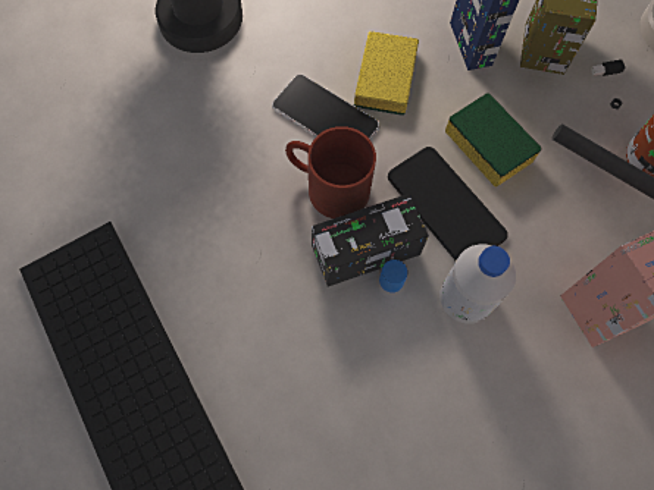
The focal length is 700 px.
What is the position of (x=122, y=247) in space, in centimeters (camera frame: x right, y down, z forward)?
(-26.6, 0.3, 90.1)

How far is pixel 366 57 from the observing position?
978mm

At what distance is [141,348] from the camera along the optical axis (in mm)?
856

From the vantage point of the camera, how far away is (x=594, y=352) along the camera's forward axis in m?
0.89

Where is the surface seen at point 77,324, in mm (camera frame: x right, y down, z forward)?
(-309, 99, 863)

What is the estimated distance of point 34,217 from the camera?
3.034 ft

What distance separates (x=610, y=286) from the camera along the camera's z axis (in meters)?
0.78

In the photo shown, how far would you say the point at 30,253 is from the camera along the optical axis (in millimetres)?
909

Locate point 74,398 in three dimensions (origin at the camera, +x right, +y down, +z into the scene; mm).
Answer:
(-301, 182, 839)

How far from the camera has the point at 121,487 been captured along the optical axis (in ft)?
2.64

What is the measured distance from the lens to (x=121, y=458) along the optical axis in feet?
2.69

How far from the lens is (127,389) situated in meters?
0.84
